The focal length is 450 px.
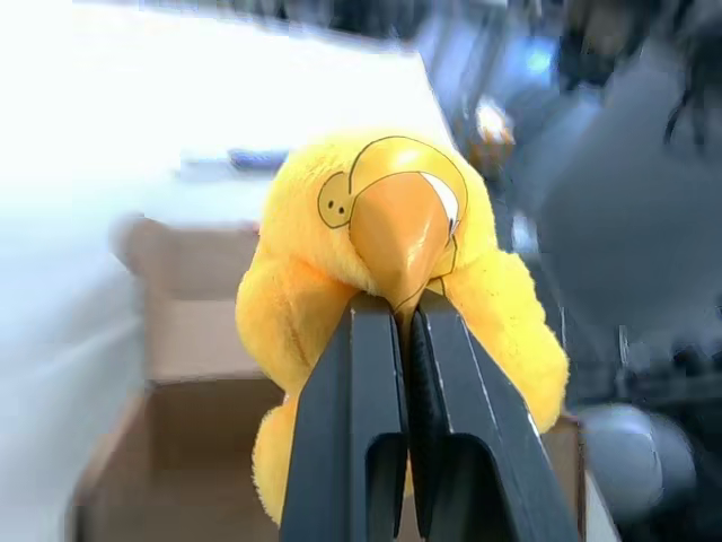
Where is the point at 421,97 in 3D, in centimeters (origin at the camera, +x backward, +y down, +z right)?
(-67.5, -26.9, 9.6)

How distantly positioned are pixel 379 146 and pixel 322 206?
1.9 centimetres

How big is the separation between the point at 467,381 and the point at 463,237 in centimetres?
4.8

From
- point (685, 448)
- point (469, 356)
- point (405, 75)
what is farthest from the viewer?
point (405, 75)

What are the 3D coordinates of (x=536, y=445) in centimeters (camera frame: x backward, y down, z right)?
(-5.9, 2.3, 2.4)

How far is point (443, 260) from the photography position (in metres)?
0.103

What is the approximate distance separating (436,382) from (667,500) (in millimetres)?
434

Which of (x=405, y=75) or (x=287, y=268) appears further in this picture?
(x=405, y=75)

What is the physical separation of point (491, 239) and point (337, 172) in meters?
0.046

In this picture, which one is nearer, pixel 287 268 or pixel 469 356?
pixel 469 356

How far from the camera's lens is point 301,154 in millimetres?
111

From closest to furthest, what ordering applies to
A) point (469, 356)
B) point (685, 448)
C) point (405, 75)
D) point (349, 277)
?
point (469, 356) → point (349, 277) → point (685, 448) → point (405, 75)

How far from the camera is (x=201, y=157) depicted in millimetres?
453

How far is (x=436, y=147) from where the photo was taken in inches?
4.21

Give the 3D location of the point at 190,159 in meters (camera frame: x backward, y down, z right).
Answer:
(-0.449, -0.115, -0.173)

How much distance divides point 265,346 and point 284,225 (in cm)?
3.0

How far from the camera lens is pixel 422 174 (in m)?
0.095

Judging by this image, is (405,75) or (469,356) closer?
(469,356)

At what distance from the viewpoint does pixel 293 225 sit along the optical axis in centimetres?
10.5

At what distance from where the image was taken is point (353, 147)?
10.0 centimetres

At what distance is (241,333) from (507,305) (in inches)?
2.67

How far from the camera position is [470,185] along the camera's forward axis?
0.111 m

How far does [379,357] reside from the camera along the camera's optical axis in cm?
6.8
